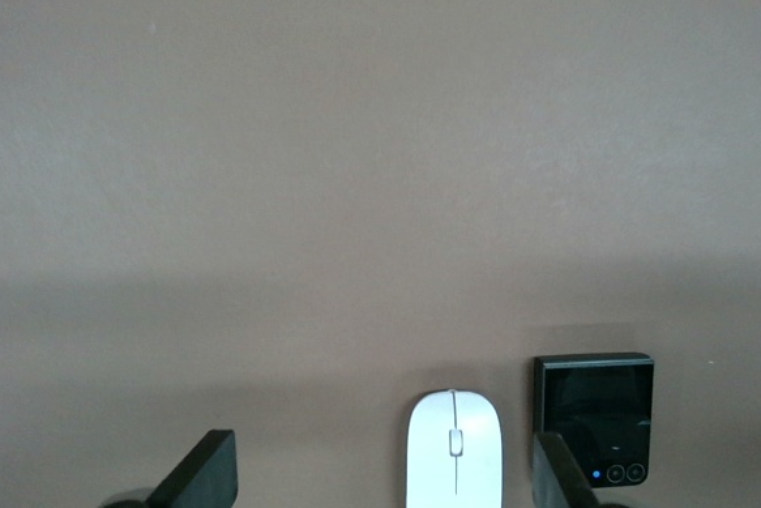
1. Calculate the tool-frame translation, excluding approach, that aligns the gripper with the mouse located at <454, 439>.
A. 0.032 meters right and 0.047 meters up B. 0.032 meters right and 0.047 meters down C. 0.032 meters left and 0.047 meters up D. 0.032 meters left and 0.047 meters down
B.
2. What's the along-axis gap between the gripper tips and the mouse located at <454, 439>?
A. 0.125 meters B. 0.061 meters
A.
